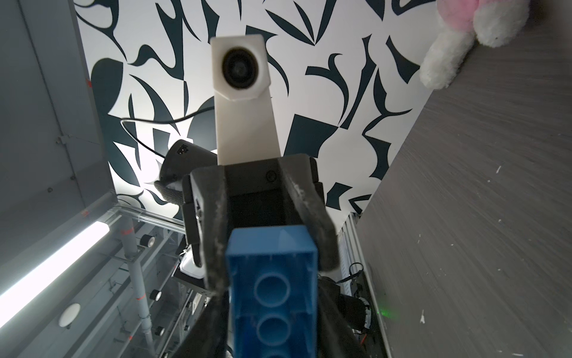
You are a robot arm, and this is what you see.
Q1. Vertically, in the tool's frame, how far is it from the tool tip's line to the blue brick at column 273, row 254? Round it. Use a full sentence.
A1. The up/down offset of the blue brick from the tool axis, in the gripper's frame, is 3 centimetres up.

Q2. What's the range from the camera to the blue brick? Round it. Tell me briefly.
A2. The blue brick is at a depth of 8 centimetres.

